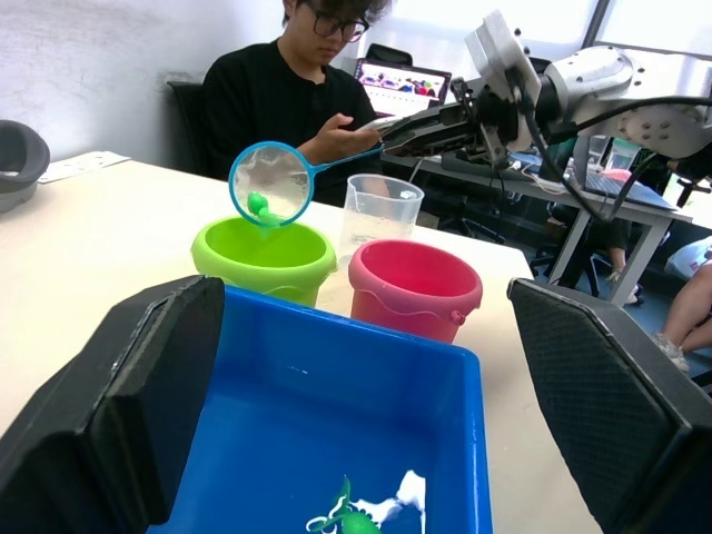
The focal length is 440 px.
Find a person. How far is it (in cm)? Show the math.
Pixel: (302, 94)
Edges: (201, 89), (364, 89)
Size in the image = 364 - 201 = 163 px
Physical size ≈ 40.3 cm
Depth = focal length × physical size / size in the image = 440 × 40.3 / 163 = 108.8 cm
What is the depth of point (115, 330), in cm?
6.4
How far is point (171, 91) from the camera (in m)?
0.944
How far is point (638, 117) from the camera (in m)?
0.334
